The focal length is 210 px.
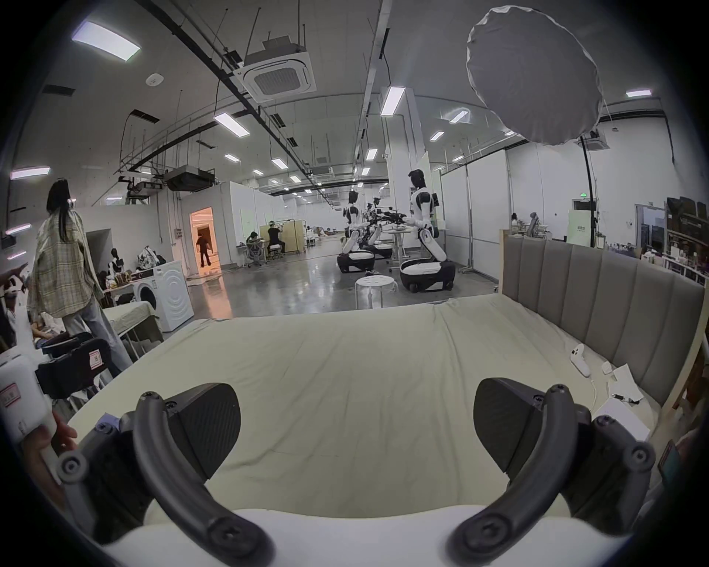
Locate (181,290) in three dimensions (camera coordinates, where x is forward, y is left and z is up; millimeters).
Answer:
(2258, 2379, -93)

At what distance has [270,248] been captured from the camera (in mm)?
7319

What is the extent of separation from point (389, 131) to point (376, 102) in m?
1.352

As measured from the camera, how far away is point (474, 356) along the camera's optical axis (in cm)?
60.0

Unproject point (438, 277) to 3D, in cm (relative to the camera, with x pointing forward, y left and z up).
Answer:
(247.9, -104.8, 7.6)

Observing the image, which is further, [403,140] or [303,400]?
[403,140]

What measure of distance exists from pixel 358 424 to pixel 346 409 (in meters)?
0.059

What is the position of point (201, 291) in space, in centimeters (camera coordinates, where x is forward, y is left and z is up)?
(415.8, 364.3, -17.0)

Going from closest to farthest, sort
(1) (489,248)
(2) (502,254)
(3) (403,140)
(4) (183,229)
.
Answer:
(2) (502,254), (1) (489,248), (3) (403,140), (4) (183,229)

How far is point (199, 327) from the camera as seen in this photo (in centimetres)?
102.1

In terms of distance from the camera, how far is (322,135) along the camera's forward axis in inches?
284.80

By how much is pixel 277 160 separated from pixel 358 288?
698.7 centimetres

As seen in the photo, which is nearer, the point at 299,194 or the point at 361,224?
the point at 361,224

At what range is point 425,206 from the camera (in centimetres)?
230.0

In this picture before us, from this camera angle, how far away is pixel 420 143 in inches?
205.67

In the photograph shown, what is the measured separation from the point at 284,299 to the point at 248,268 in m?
4.134

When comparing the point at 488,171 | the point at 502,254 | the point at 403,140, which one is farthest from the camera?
the point at 403,140

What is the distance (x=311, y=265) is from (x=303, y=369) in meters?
4.995

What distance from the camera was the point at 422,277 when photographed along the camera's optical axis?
2.496 m

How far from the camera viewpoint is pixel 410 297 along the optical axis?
99.93 inches

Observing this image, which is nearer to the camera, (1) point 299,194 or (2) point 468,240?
(2) point 468,240

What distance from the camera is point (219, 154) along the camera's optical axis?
669.2cm

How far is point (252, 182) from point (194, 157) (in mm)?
2768
